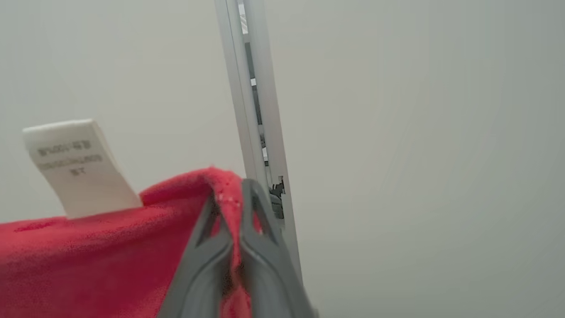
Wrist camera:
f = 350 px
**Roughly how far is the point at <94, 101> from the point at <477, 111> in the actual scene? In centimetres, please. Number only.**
67.5

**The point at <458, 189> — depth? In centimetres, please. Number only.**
61.7

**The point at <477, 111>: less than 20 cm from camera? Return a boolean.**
False

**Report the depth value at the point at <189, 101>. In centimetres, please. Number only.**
63.3

